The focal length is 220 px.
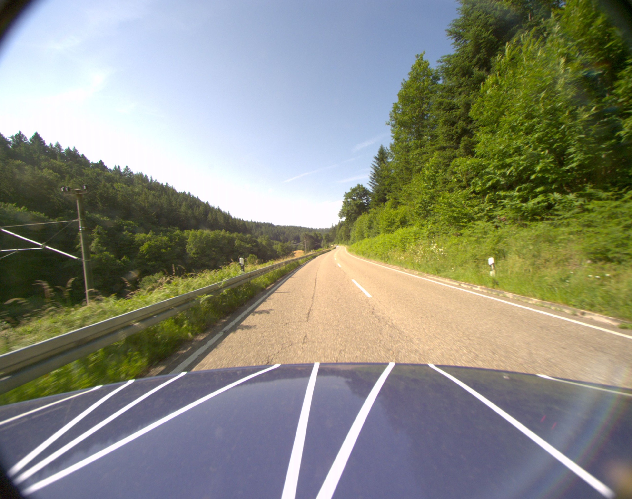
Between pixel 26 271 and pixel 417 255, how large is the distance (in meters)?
109

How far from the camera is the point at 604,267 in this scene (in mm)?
5427

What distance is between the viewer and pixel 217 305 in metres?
5.23

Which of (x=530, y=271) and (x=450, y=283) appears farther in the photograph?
(x=450, y=283)

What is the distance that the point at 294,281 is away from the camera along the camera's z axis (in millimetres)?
11730

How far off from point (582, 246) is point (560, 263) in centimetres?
92

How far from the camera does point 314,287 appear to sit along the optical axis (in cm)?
971

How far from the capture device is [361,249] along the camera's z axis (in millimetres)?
38882

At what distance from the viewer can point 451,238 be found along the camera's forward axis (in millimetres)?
13963

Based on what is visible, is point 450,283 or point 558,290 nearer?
point 558,290

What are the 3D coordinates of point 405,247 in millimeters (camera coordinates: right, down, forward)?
(7644, -395, 19333)

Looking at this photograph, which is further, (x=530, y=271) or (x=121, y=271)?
(x=121, y=271)

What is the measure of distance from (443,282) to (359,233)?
43862mm

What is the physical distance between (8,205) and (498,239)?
13586 centimetres

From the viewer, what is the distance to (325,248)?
79616 mm

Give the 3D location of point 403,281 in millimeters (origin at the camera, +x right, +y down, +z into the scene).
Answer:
(4106, 1396, 10587)

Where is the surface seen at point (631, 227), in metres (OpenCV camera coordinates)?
(8.36, -0.64, 5.90)

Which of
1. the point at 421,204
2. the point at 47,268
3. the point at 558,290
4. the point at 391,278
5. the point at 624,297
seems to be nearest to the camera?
the point at 624,297

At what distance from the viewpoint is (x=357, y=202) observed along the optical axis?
78.5 meters

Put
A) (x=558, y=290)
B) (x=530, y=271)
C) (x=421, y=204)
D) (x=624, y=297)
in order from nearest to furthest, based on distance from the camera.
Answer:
(x=624, y=297) < (x=558, y=290) < (x=530, y=271) < (x=421, y=204)

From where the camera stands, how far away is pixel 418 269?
1296 cm

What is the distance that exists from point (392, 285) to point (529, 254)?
453 cm

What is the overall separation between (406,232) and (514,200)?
37.0 ft
